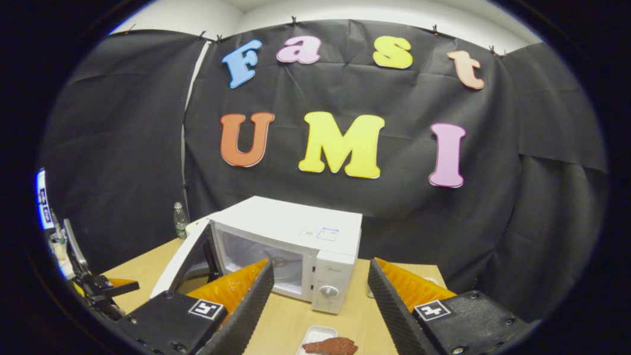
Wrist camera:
The depth gap between point [288, 305] and the farther point [389, 60] is 301 mm.
The z-distance from the camera to point [475, 196] is 630 mm.
Point [415, 113] lies at roughly 714 mm from the camera.
Point [326, 248] has a depth from the camera of 380 mm.
Point [443, 130] has a depth from the camera of 666 mm.
From where the picture was taken, point [351, 66] is about 772 mm away.
The real-world distance between point [475, 196] and point [389, 60] is approximately 828 mm.
